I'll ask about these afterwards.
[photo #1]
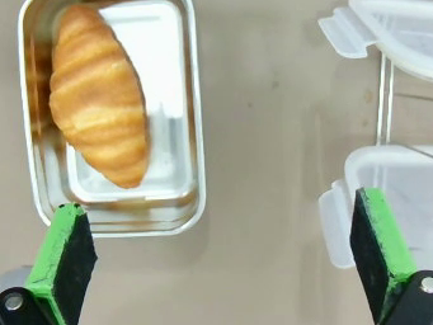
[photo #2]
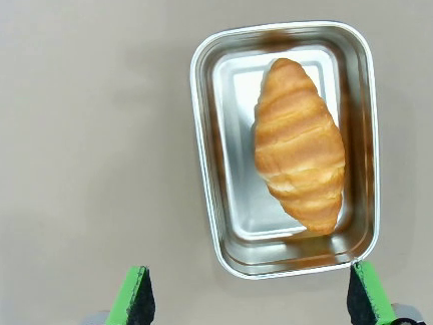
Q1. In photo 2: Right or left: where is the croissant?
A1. Right.

